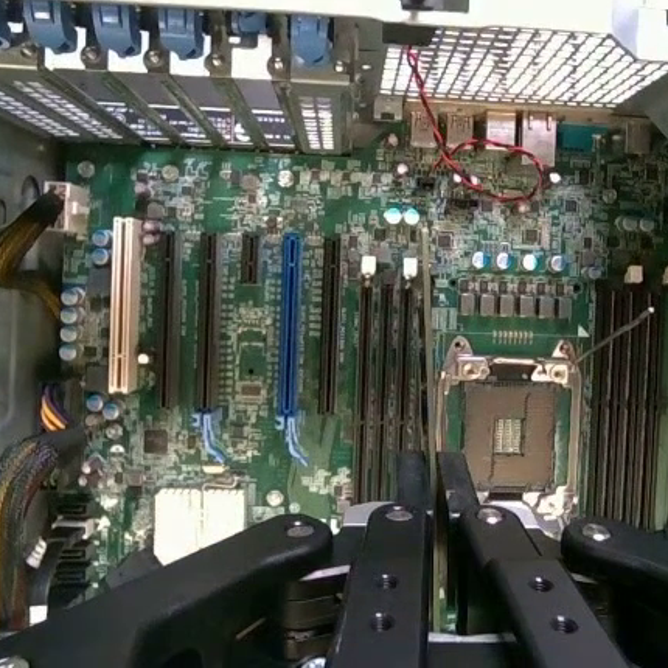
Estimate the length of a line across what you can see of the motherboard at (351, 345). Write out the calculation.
Real size ≈ 27.9 cm
Endpoints: (64, 365), (599, 329)
Size in the image = √((599 - 64)² + (365 - 329)²) = 536 px
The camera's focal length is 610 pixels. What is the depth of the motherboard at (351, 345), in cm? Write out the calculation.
Depth = focal length · real size / size in the image = 610 · 27.9 / 536 = 31.8 cm
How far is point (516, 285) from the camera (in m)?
0.324
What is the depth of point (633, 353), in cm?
32.7
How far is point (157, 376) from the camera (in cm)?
30.4
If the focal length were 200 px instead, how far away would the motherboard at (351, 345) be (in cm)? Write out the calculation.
Depth = focal length · real size / size in the image = 200 · 27.9 / 536 = 10.4 cm
